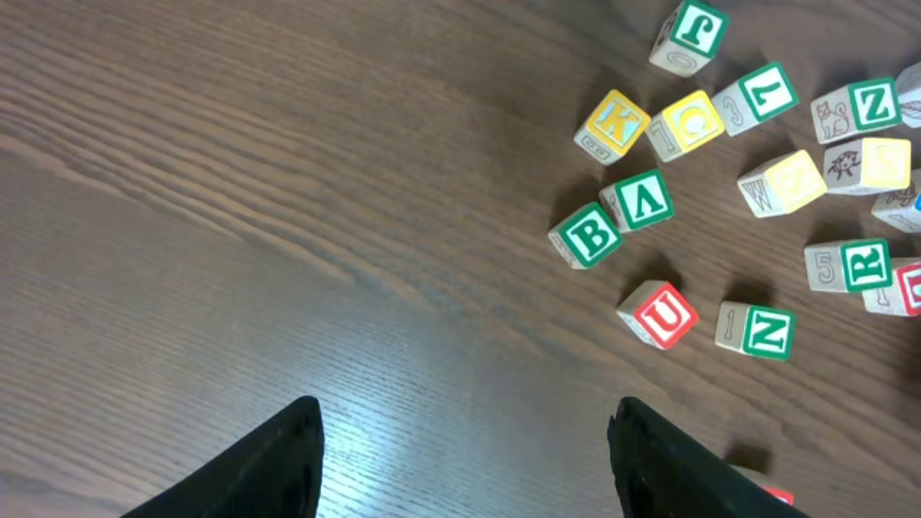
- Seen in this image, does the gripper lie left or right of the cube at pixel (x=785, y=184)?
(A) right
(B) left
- B
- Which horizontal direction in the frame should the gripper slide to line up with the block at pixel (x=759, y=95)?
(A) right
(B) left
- A
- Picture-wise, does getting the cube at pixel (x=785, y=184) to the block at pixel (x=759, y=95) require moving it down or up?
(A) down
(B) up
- B
